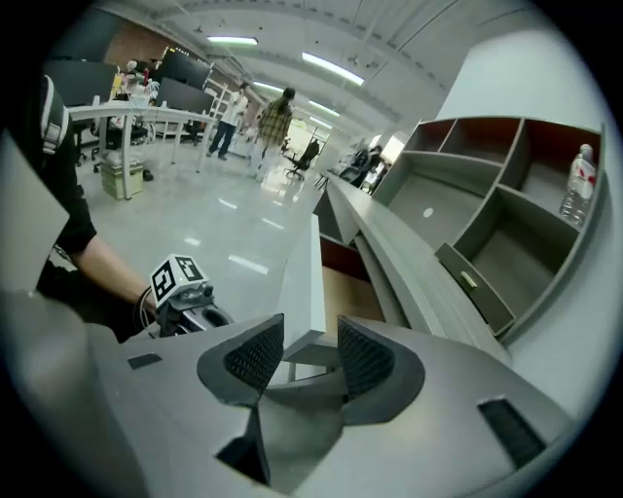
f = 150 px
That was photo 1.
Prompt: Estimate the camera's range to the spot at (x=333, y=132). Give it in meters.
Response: 4.11

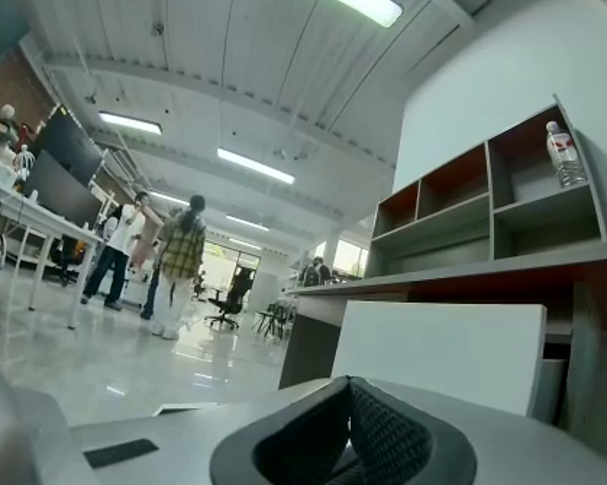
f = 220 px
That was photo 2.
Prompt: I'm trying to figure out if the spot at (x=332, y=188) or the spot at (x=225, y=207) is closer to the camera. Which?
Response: spot at (x=332, y=188)

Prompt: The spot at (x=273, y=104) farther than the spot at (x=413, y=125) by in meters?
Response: 1.39

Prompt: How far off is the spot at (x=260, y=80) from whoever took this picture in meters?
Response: 2.37

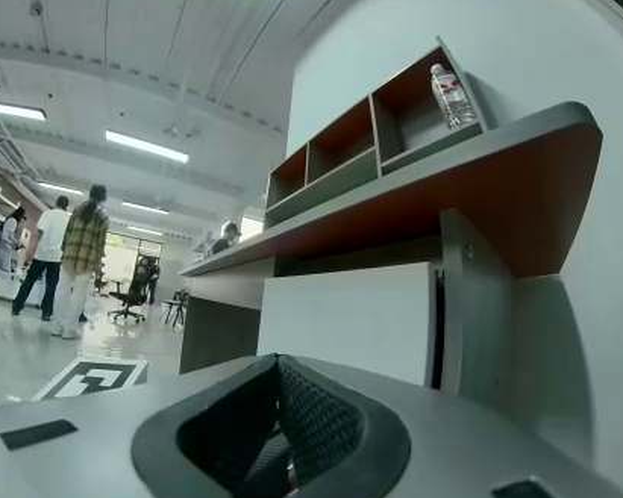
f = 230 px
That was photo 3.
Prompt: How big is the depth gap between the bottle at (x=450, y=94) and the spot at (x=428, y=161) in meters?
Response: 0.31

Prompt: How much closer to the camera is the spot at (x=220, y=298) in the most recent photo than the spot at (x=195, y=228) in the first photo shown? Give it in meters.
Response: 0.58

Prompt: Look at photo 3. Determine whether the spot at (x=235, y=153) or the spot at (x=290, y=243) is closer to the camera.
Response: spot at (x=290, y=243)

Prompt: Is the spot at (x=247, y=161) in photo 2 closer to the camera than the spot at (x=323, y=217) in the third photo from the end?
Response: no

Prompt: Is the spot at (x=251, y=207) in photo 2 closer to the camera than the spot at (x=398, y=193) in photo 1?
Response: no

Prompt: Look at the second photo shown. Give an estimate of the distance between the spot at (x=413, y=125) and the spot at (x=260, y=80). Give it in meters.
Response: 1.99

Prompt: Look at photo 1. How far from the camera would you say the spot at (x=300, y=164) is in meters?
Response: 3.95

